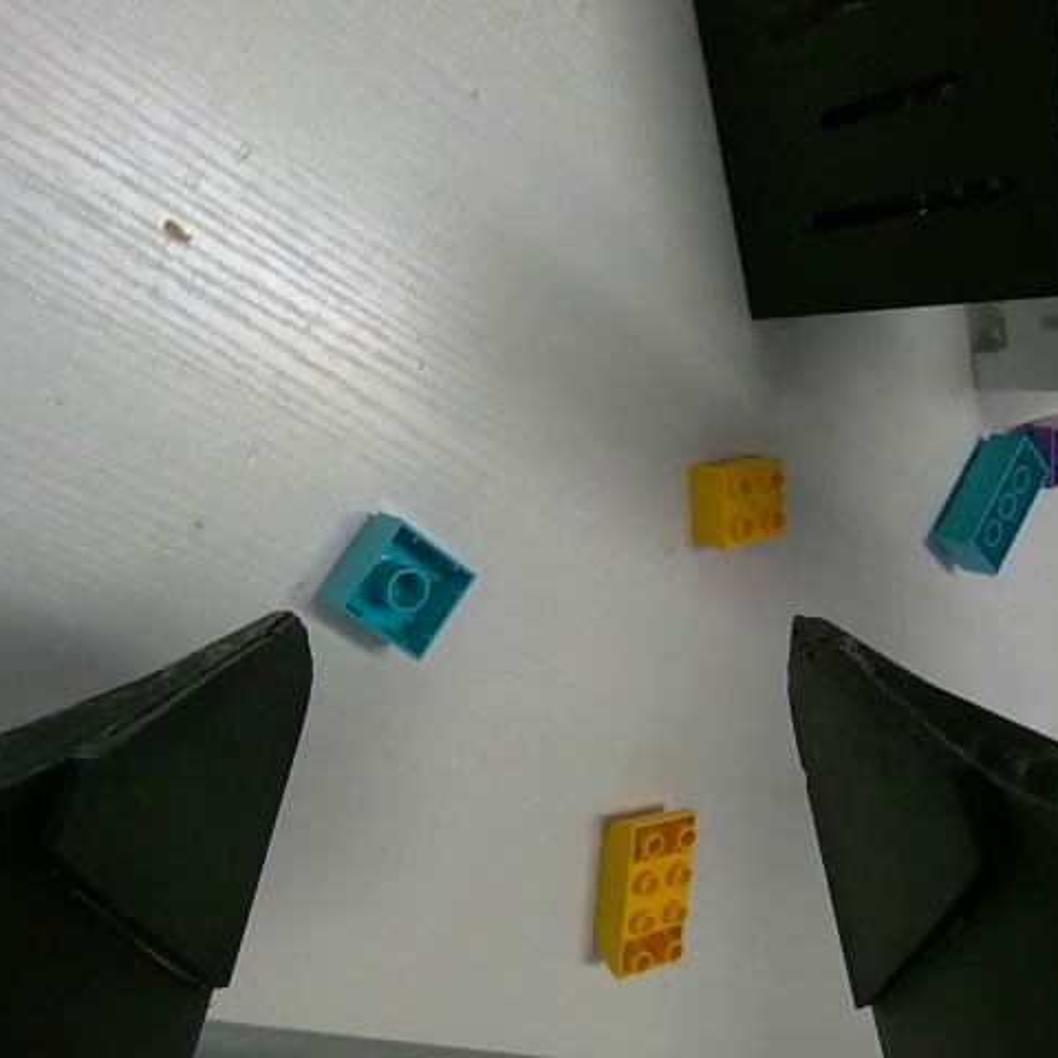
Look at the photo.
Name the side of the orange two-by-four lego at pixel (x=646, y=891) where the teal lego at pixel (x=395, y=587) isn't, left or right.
right
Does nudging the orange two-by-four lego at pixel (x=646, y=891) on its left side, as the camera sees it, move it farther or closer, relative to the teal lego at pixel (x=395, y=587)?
farther
